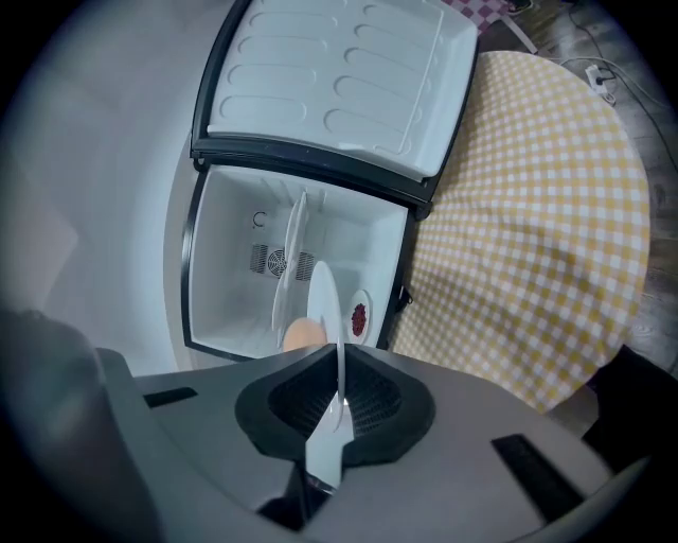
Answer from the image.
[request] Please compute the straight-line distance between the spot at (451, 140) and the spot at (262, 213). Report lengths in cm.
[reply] Around 50.0 cm.
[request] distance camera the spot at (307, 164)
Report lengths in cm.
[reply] 22.6 cm or so.
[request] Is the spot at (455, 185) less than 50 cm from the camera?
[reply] yes
